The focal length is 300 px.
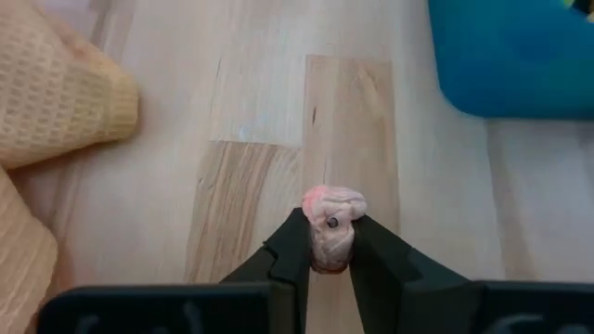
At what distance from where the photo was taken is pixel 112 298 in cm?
3.5

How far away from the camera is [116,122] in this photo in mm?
135

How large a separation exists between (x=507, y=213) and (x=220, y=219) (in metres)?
0.13

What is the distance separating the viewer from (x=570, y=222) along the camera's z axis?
0.14 metres

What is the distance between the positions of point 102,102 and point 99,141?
0.69 inches

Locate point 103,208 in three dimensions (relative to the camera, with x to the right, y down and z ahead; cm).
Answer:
(-8.5, 1.7, 12.8)

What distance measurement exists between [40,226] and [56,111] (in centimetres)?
4.7

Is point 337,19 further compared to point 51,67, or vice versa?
point 337,19

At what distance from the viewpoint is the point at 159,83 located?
0.15 meters

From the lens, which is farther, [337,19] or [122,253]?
[337,19]

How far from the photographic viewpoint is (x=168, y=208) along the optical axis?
0.13 metres

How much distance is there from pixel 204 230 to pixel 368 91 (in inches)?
4.14

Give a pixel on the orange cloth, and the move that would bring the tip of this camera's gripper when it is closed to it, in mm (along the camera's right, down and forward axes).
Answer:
(56, 102), offset (-110, -47, 13)

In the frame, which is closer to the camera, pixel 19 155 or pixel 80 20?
pixel 19 155

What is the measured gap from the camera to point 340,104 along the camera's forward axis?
15.2cm

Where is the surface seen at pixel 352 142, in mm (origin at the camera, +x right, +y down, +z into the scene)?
(26, -13, 146)

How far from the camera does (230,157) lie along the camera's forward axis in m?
0.14

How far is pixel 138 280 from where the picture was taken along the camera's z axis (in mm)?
122
